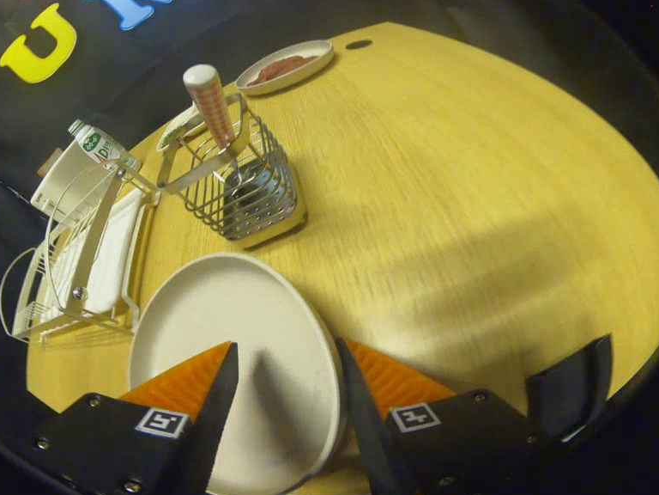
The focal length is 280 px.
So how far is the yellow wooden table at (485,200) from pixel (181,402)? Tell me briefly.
About 8.7 inches apart.

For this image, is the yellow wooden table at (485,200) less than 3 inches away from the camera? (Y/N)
N.

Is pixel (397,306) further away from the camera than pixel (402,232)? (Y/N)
N.

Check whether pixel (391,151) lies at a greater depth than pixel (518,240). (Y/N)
Y.

